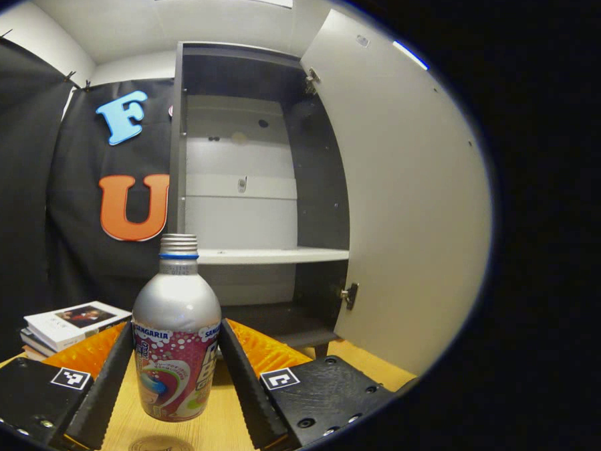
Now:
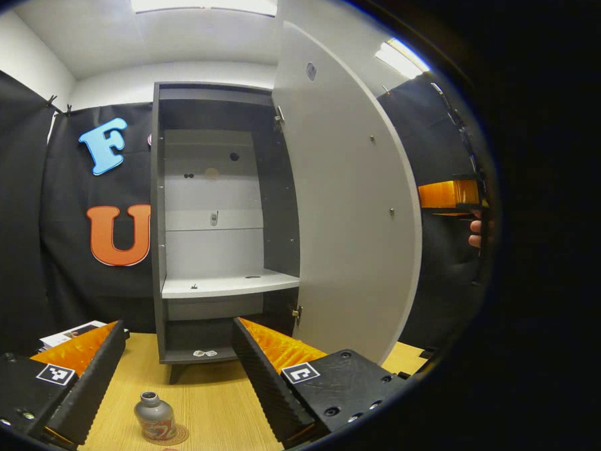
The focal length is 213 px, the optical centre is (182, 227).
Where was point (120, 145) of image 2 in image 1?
[139, 116]
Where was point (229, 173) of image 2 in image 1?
[258, 139]
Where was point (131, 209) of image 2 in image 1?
[148, 179]
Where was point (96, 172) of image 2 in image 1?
[112, 142]
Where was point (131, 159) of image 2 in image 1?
[150, 129]
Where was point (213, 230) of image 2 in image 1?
[241, 198]
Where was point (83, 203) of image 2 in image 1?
[96, 172]
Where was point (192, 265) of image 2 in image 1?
[216, 236]
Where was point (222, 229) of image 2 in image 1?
[251, 198]
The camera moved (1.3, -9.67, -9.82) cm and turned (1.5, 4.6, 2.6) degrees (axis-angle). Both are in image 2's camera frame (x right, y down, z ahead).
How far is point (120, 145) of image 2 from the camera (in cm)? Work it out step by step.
In image 1: (139, 116)
Lens distortion: too large to triangulate
Estimated depth ≈ 97.2 cm
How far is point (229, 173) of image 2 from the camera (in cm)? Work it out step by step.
In image 1: (258, 139)
Lens distortion: too large to triangulate
Estimated depth ≈ 72.7 cm
